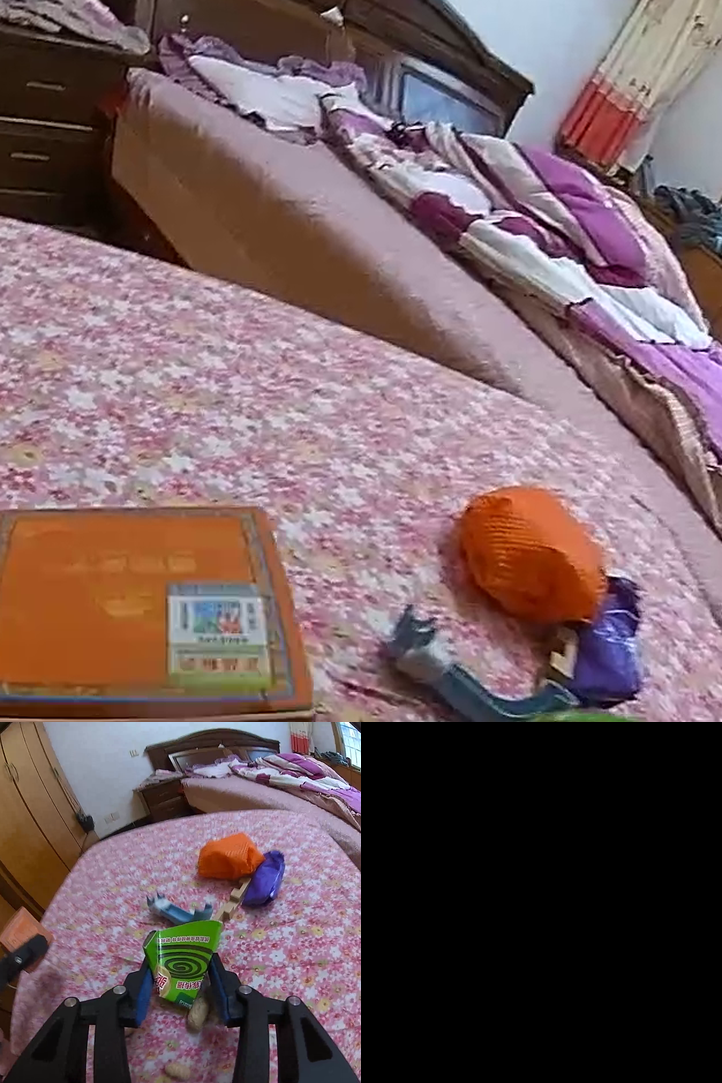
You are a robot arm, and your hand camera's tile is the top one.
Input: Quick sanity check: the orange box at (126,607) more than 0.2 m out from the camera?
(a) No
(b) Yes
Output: a
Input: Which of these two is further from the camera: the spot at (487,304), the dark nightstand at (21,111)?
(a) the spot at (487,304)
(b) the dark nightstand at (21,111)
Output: b
